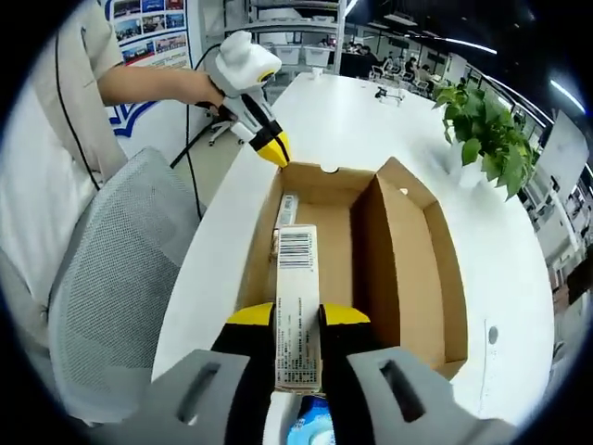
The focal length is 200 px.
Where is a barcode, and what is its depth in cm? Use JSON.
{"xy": [295, 245], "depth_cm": 13.7}
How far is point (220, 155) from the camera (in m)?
1.736
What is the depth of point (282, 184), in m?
0.317
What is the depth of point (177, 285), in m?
0.253
